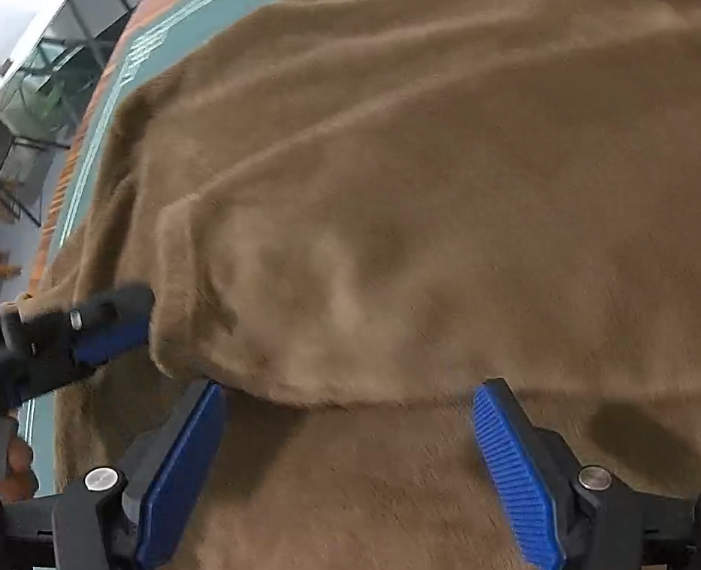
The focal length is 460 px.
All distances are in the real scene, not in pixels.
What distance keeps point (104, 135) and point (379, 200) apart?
1.282 feet

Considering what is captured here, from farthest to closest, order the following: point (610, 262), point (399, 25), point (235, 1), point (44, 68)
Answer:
point (44, 68), point (235, 1), point (399, 25), point (610, 262)

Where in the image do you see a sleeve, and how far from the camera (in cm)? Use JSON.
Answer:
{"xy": [416, 292], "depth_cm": 17.4}

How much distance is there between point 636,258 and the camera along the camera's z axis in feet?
0.457

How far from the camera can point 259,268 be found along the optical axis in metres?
0.211

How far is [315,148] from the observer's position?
0.213 metres

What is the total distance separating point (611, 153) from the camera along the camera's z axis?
151mm

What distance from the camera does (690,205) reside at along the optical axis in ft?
0.430

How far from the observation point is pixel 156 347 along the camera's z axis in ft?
0.708

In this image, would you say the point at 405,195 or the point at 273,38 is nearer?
the point at 405,195

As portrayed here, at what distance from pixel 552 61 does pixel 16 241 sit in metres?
3.035

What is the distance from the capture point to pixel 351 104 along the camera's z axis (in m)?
0.221

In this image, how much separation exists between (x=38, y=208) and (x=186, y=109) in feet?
8.531

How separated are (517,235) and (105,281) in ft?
0.873

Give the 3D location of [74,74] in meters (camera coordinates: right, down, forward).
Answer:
(-1.566, -1.170, 2.072)

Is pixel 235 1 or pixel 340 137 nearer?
pixel 340 137

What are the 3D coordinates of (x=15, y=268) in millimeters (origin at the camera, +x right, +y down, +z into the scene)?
(-1939, -71, 2165)

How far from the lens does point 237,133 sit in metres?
0.263
